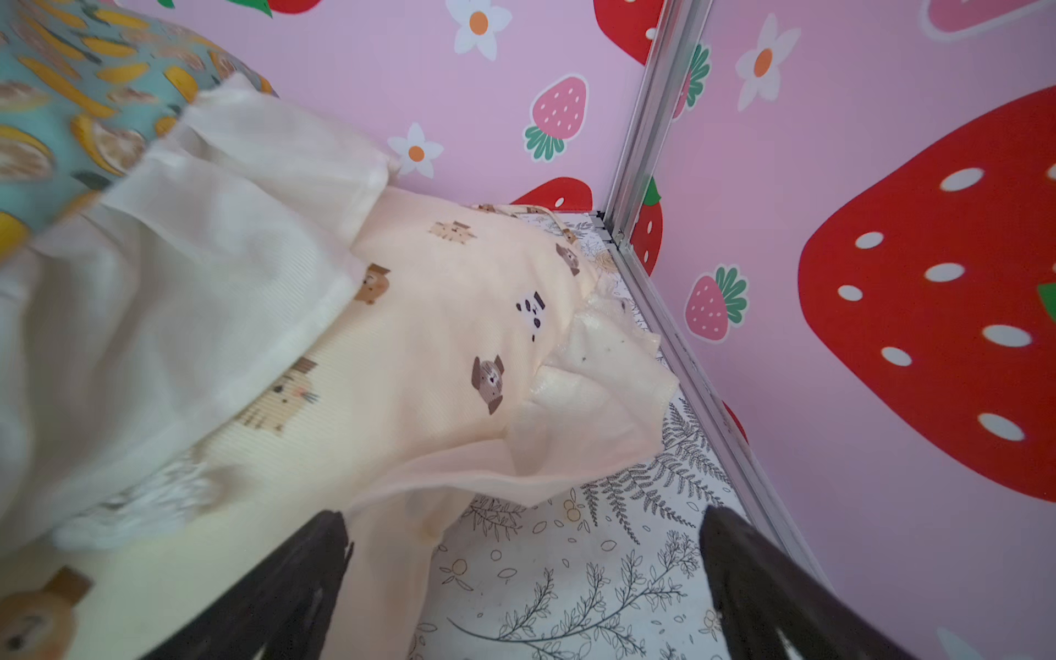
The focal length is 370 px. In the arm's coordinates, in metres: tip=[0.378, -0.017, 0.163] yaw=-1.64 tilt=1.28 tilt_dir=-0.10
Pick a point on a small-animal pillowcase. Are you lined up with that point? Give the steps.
Small-animal pillowcase: at (457, 320)
Spot straight below the gripper: (492, 646)
Error right in the picture ~ -0.033 m
Error up in the picture ~ 0.108 m
Picture right, in the arm's axes = (cos(yaw), sin(yaw)) = (cos(-1.64), sin(-1.64)) = (-0.069, -0.998)
Picture up, in the arm's axes = (-sin(yaw), cos(yaw)) = (0.998, -0.069)
Move = error right * picture right + error up * picture up = -0.033 * (-0.069, -0.998) + 0.108 * (0.998, -0.069) = (0.110, 0.025) m
Target = tip + move = (0.378, -0.017) + (0.110, 0.025) = (0.488, 0.008) m
Distance to move = sqrt(0.110**2 + 0.025**2) = 0.113 m
Lined up (within 0.02 m)? 0.113 >= 0.02, so no
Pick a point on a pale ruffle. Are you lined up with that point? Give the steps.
Pale ruffle: at (200, 273)
Spot straight below the gripper: (492, 646)
Error right in the picture ~ -0.116 m
Error up in the picture ~ 0.070 m
Picture right, in the arm's axes = (cos(yaw), sin(yaw)) = (cos(-1.64), sin(-1.64)) = (-0.069, -0.998)
Picture up, in the arm's axes = (-sin(yaw), cos(yaw)) = (0.998, -0.069)
Move = error right * picture right + error up * picture up = -0.116 * (-0.069, -0.998) + 0.070 * (0.998, -0.069) = (0.078, 0.111) m
Target = tip + move = (0.378, -0.017) + (0.078, 0.111) = (0.456, 0.094) m
Distance to move = sqrt(0.078**2 + 0.111**2) = 0.136 m
Lined up (within 0.02 m)? 0.136 >= 0.02, so no
